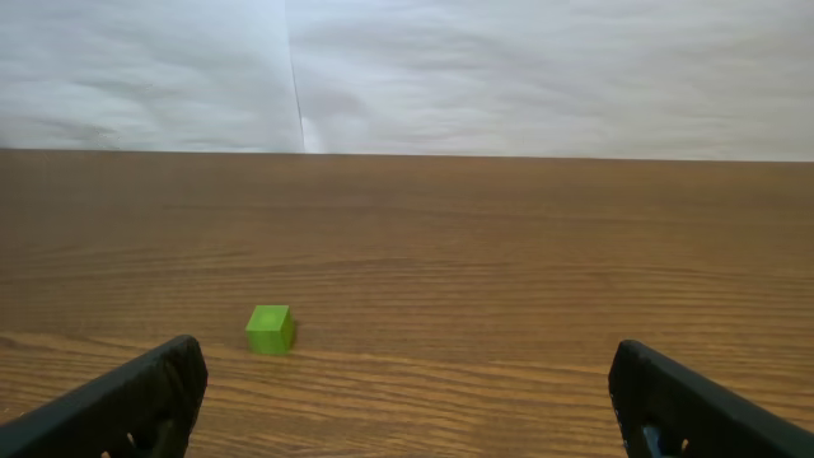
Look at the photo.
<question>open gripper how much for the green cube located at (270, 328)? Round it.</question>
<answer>3 centimeters.</answer>
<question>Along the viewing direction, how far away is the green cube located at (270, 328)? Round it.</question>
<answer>31 centimeters.</answer>
